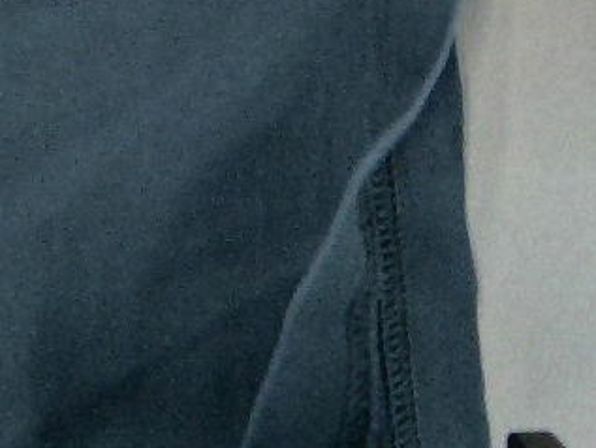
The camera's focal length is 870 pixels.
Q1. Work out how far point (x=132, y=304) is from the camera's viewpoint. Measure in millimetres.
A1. 168 mm

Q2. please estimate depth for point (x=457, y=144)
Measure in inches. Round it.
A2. 7 in

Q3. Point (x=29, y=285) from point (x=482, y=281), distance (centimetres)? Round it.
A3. 9 cm

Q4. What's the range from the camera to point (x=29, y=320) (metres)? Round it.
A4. 0.16 m

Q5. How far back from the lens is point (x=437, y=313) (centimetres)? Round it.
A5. 17 cm

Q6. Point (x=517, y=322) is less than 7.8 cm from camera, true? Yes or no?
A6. no

